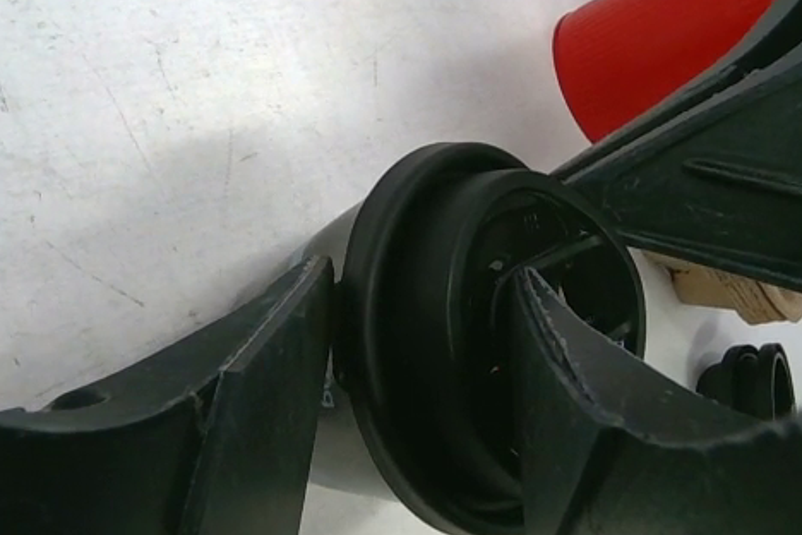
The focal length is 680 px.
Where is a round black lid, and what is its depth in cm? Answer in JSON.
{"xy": [424, 366], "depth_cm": 13.0}
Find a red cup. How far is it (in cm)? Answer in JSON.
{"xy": [682, 6], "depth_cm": 34.8}
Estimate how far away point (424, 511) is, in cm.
13.3
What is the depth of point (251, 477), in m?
0.089
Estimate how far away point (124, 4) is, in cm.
21.3
